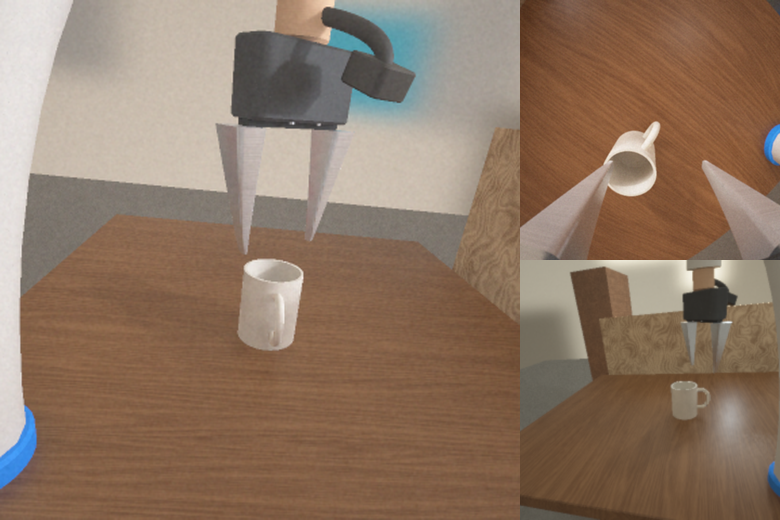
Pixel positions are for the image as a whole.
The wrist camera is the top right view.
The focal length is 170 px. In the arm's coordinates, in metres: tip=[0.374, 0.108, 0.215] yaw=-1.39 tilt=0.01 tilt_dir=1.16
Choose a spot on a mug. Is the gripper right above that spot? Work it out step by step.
Mug: pixel (632, 164)
Going straight down, the gripper lands at: (654, 130)
Offset right in the picture ≈ -0.040 m
Offset up in the picture ≈ -0.064 m
Picture right, in the arm's axes = (cos(yaw), sin(yaw)) = (cos(-1.39), sin(-1.39)) = (0.180, -0.984)
Picture up, in the arm's axes = (-sin(yaw), cos(yaw)) = (0.984, 0.180)
Move = offset right × picture right + offset up × picture up = -0.040 × (0.180, -0.984) + (-0.064) × (0.984, 0.180) = (-0.070, 0.028) m
Target = tip + move = (0.374, 0.108) + (-0.070, 0.028) = (0.304, 0.136) m
Distance to move = √((-0.070)² + 0.028²) = 0.075 m
Lined up (within 0.02 m)? 0.075 ≥ 0.02, so no
